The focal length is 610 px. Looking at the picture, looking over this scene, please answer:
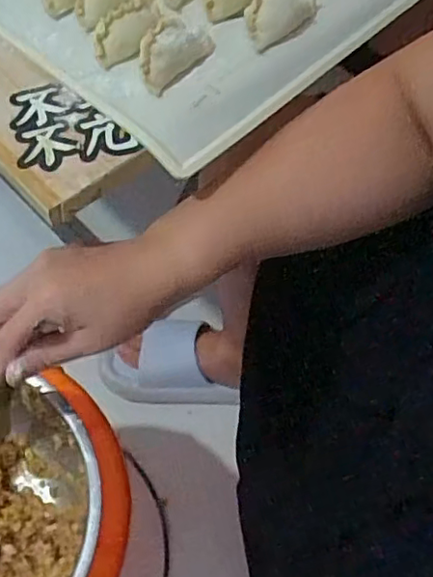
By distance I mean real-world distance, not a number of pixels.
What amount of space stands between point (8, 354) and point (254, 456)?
286mm

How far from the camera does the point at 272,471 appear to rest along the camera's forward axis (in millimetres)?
552

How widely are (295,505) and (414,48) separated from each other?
372 mm

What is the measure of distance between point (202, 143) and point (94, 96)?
0.249 ft

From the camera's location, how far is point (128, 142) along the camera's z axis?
1.204 feet

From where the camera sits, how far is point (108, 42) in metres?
0.394

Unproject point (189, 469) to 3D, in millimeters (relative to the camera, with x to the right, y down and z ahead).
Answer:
(-37, 245, 819)

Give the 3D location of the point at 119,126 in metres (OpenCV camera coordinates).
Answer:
(-0.060, -0.099, 0.373)

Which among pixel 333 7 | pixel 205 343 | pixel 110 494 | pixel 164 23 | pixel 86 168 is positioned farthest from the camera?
pixel 205 343

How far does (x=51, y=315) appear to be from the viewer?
351 millimetres

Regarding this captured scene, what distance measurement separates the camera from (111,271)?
359 millimetres

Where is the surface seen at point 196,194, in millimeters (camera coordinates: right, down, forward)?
(-13, -61, 396)

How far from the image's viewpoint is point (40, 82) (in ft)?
1.279

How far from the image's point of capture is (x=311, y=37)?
0.426 m

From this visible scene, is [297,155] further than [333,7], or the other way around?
[333,7]

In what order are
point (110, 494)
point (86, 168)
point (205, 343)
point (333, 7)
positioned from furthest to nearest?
point (205, 343) > point (110, 494) > point (333, 7) > point (86, 168)

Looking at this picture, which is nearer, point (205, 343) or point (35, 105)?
point (35, 105)

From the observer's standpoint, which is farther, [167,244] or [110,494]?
[110,494]

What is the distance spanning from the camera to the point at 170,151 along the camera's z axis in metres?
0.366

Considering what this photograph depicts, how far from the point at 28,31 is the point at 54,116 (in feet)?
0.263

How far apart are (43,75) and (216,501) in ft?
2.001

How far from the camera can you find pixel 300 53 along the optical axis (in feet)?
1.375

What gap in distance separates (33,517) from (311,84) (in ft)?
1.232
